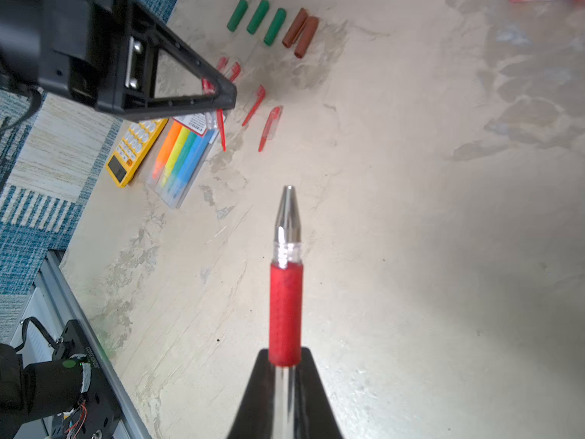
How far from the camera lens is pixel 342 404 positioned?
201mm

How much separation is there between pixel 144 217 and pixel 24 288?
0.401 m

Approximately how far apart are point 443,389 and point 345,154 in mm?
186

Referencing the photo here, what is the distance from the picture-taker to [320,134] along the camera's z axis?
0.881 feet

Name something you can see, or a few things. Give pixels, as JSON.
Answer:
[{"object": "uncapped pen", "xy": [285, 311]}]

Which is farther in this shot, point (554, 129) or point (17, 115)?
point (17, 115)

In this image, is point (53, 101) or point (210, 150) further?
point (53, 101)

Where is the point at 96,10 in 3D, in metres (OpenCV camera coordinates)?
(-0.111, -0.110, 0.142)

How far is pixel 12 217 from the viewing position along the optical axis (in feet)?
1.575

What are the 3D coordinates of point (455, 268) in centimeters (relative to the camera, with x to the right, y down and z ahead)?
(11.5, 3.2, 18.7)

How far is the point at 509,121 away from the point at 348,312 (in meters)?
0.178

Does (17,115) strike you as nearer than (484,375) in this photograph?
No

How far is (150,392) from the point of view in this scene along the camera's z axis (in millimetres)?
299

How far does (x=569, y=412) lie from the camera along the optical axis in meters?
0.147

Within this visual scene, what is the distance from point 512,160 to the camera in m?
0.187

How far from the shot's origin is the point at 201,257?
311mm

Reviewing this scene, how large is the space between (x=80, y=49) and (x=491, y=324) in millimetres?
289

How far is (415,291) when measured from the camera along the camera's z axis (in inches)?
7.70
